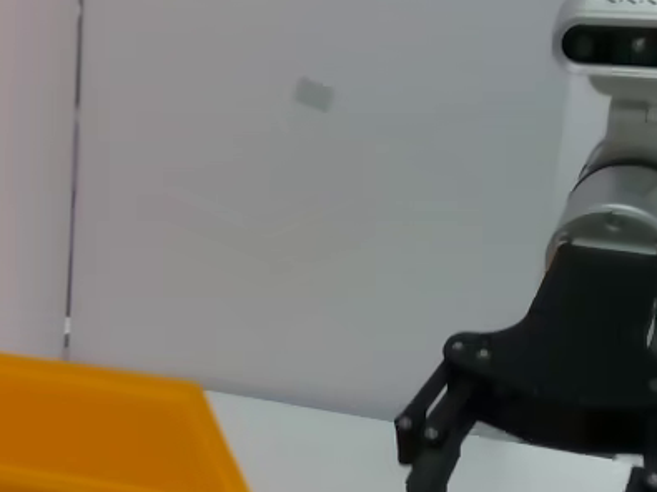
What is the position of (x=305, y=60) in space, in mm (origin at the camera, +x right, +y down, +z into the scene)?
(-18, -146, 802)

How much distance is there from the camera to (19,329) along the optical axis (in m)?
0.804

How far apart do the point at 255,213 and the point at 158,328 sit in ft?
0.436

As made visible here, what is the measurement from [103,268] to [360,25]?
0.296 m

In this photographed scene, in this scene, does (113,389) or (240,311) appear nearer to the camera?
(113,389)

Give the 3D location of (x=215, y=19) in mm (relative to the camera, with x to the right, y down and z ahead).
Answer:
(-89, -179, 811)

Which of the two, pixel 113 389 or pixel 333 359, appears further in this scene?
pixel 333 359

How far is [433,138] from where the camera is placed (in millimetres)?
792

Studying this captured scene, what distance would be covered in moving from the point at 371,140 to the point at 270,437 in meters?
0.245

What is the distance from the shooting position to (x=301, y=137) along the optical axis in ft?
2.666

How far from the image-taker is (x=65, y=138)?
32.99 inches

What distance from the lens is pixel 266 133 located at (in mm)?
818

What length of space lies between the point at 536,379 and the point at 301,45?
1.605 ft

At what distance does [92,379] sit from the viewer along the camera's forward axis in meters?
0.527

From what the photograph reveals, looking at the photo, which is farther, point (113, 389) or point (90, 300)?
point (90, 300)

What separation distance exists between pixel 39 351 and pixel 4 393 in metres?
0.313

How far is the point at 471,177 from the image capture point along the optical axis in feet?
2.597

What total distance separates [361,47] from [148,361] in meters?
0.322

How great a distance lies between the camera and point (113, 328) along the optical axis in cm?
87.4

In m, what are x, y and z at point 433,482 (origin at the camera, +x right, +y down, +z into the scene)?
(0.037, 0.085, 0.359)

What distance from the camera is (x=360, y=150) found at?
2.642 feet
